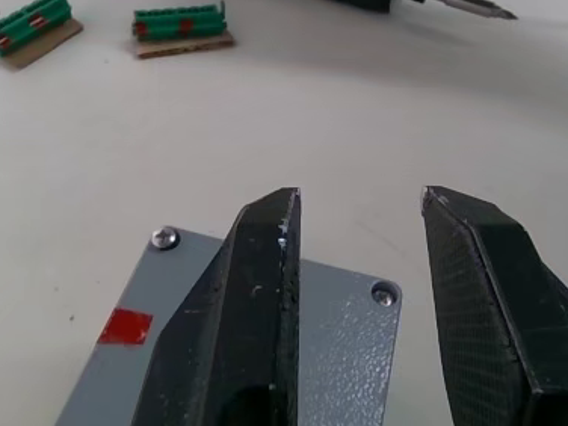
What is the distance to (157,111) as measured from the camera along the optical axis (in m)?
0.28

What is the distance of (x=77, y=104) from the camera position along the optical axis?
0.28 m

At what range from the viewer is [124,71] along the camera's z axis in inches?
11.79

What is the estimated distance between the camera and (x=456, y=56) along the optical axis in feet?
1.05

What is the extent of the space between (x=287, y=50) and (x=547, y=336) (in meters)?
0.28

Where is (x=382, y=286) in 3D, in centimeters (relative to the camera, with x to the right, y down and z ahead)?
(2.7, 1.9, 16.0)

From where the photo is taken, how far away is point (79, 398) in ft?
0.47

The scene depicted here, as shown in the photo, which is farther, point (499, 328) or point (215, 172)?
point (215, 172)

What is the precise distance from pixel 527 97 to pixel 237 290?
0.28 m

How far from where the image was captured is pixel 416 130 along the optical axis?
0.918ft

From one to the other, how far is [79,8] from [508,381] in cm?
33.5

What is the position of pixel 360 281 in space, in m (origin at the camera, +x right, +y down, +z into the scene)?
(0.021, 0.018, 0.160)

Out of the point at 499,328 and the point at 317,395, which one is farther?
the point at 317,395

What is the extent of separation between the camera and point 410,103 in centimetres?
29.3

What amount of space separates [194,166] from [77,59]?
9.9cm

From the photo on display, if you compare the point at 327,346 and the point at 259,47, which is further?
the point at 259,47

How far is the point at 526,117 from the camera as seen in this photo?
0.29 metres

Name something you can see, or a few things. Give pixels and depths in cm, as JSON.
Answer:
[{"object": "lid", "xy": [342, 379], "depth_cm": 14.5}]
